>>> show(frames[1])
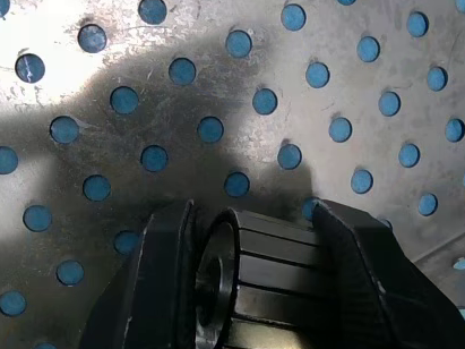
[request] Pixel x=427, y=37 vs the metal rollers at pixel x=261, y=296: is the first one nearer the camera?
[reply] No.
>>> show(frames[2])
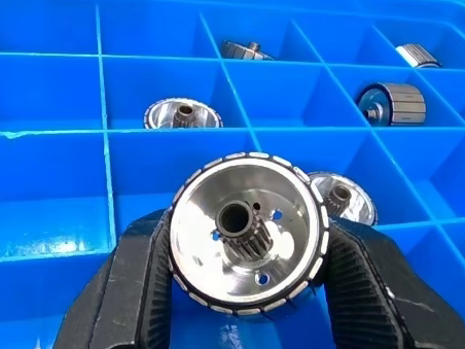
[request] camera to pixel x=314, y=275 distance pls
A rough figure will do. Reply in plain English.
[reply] The distance from the camera to pixel x=314, y=275 is 8 cm.
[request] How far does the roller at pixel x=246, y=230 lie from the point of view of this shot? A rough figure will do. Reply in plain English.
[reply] From where the picture was taken, the roller at pixel x=246, y=230 is about 8 cm away.
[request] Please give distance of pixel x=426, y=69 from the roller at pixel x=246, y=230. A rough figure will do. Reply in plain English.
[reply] distance from pixel x=426, y=69 to the roller at pixel x=246, y=230 is roughly 17 cm
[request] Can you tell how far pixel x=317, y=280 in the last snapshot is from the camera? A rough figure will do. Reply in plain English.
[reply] Relative to the camera, pixel x=317, y=280 in the last snapshot sits at a depth of 9 cm.
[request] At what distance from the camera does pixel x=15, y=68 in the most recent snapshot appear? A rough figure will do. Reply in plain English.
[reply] The depth at pixel x=15, y=68 in the most recent snapshot is 14 cm.
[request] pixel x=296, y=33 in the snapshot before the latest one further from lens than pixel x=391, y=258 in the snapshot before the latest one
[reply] Yes.
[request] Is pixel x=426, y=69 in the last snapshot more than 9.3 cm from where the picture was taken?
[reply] Yes.
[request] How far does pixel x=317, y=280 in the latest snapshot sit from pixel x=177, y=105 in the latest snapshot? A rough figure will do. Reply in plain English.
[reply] Taking depth into account, pixel x=177, y=105 in the latest snapshot and pixel x=317, y=280 in the latest snapshot are 10 cm apart.
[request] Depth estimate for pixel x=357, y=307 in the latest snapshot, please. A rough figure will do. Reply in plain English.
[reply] Measured from the camera, pixel x=357, y=307 in the latest snapshot is 7 cm away.
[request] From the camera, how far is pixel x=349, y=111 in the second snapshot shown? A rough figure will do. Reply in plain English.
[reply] Seen from the camera, pixel x=349, y=111 in the second snapshot shown lies at a depth of 18 cm.
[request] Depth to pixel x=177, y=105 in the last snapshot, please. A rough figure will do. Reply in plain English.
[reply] Relative to the camera, pixel x=177, y=105 in the last snapshot sits at a depth of 16 cm.
